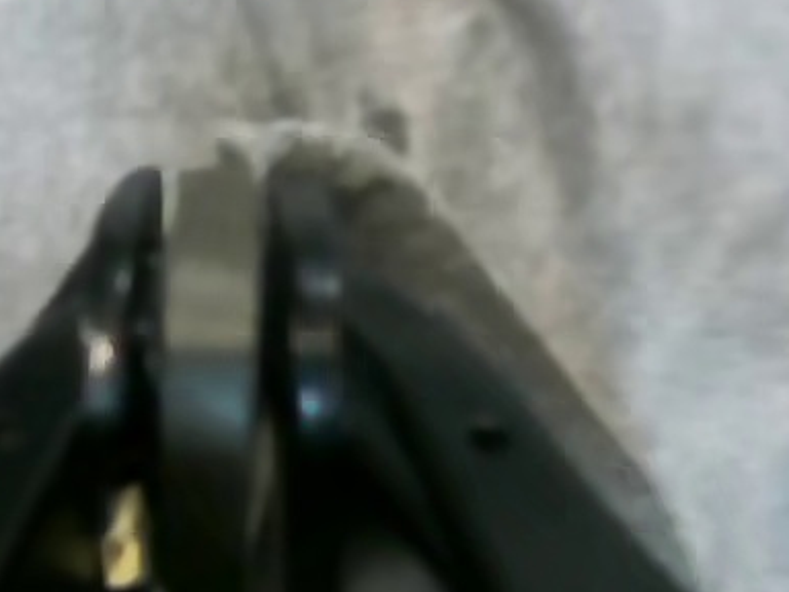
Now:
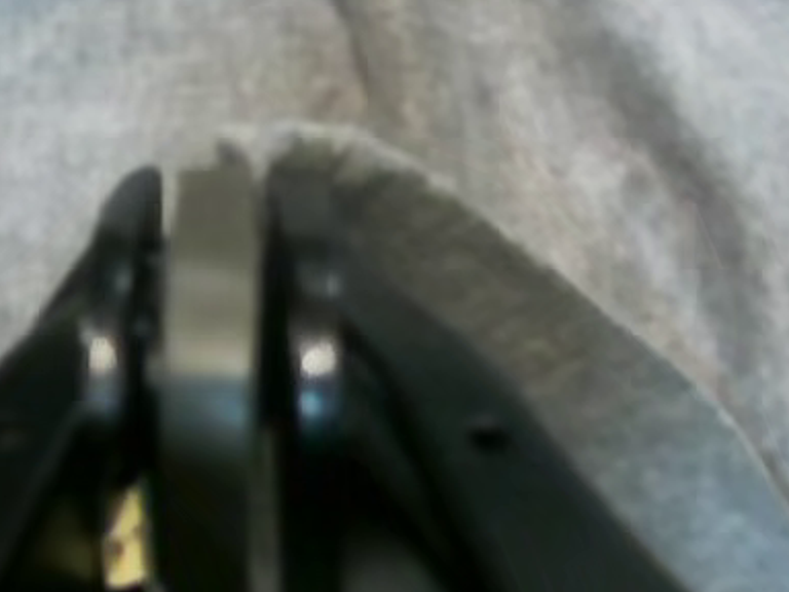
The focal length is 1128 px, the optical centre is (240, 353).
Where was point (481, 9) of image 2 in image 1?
out of view
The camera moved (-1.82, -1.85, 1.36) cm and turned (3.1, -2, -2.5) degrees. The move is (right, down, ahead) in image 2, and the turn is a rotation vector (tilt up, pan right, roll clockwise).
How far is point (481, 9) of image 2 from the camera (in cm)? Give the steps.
Same point in image 1: out of view, so can't triangulate
Depth by eye: about 22.7 cm
